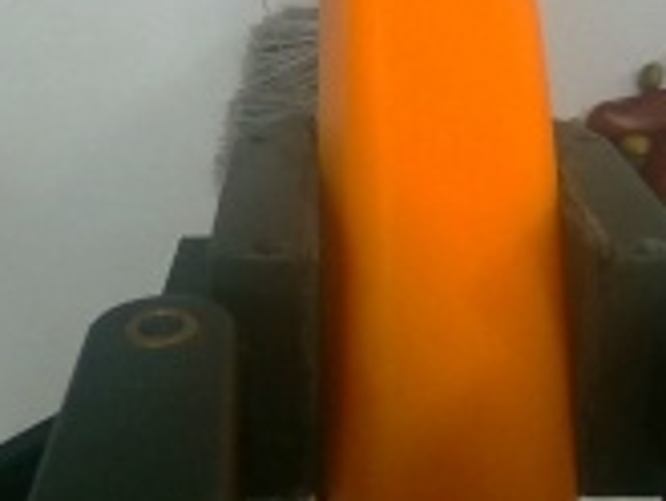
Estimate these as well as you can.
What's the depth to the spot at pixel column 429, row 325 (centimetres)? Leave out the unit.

8.3

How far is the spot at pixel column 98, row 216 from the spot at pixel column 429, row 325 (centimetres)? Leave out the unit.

8.1

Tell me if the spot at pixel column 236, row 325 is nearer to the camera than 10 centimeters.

Yep.

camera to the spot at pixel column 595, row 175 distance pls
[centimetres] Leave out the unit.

9.2

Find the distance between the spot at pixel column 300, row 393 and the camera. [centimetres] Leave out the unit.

8.0

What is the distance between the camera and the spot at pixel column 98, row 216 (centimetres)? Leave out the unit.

14.8

